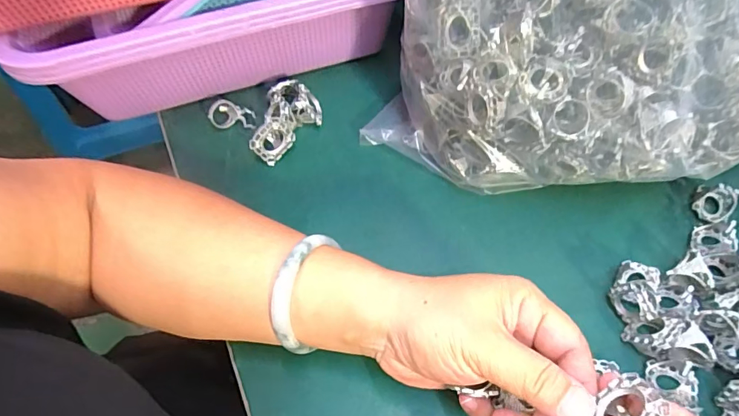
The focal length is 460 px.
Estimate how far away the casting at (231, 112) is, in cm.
37.3
